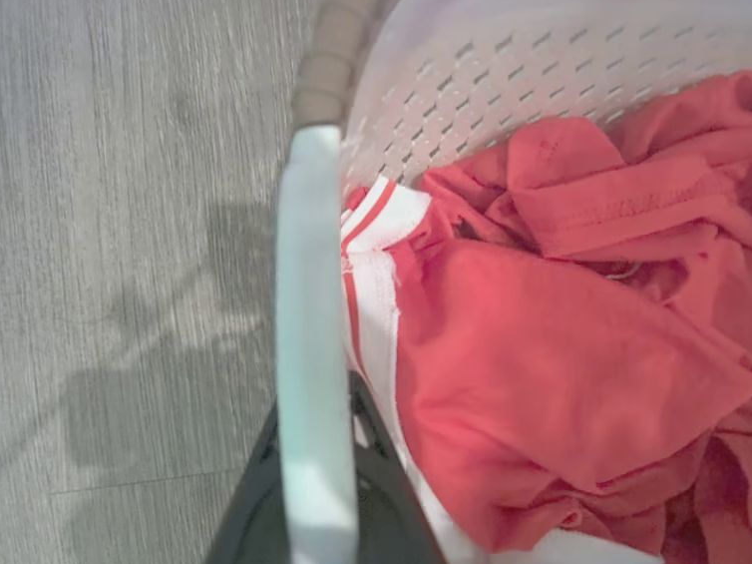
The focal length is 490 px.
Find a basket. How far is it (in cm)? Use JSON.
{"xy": [449, 60], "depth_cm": 13.7}
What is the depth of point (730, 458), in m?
0.208
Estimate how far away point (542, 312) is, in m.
0.191
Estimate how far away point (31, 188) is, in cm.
23.2
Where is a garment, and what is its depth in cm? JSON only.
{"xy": [626, 361], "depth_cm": 19.2}
